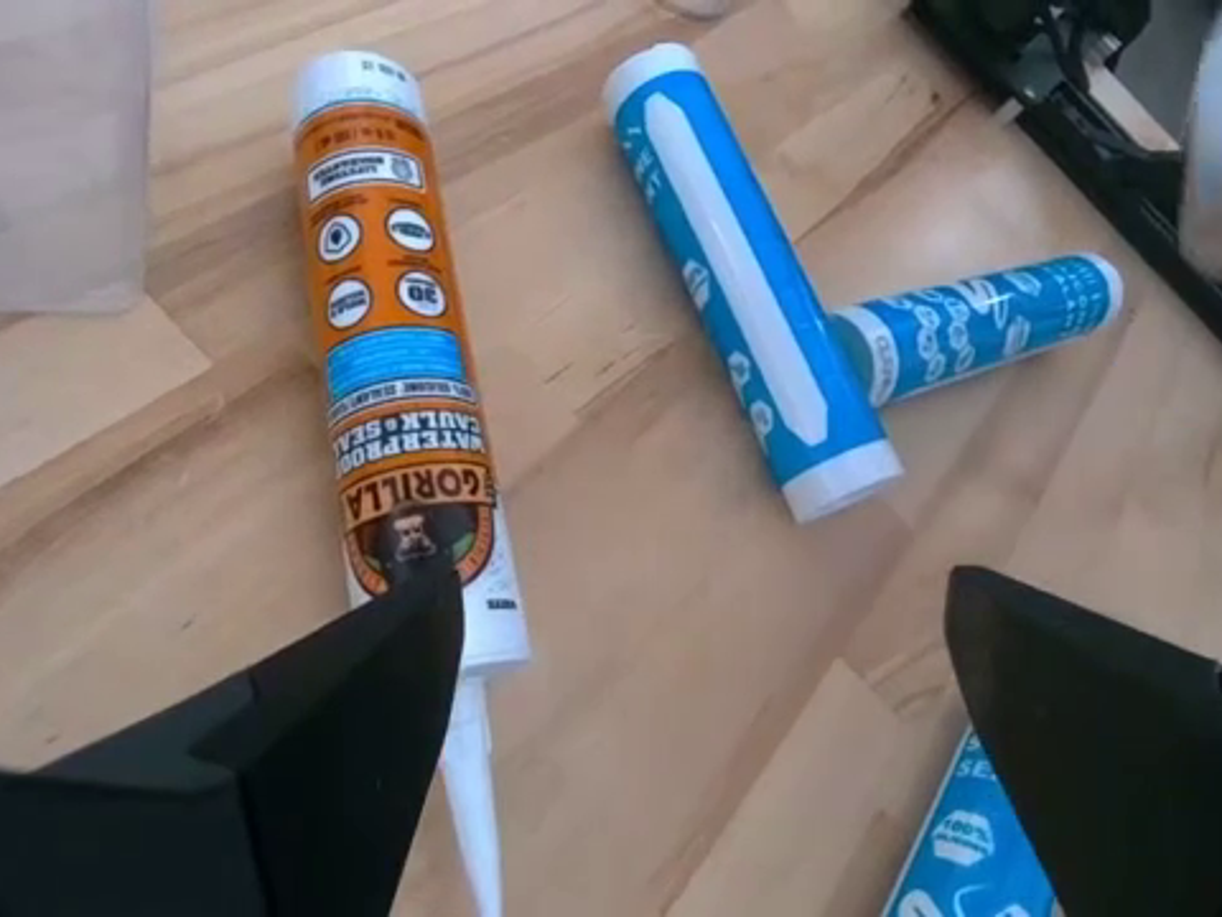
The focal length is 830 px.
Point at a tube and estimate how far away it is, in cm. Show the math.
Location: (421, 508)
Opposite edges: (338, 498), (491, 469)
Size in pixels = sqrt((491 - 338)**2 + (498 - 469)**2) = 156 px
Physical size ~ 4.5 cm
Depth = focal length * physical size / size in pixels = 830 * 4.5 / 156 = 23.9 cm
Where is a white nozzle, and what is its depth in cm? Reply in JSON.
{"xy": [467, 750], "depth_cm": 23.0}
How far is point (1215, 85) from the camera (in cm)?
20.1
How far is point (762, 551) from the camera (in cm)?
33.8
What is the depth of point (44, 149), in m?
0.201
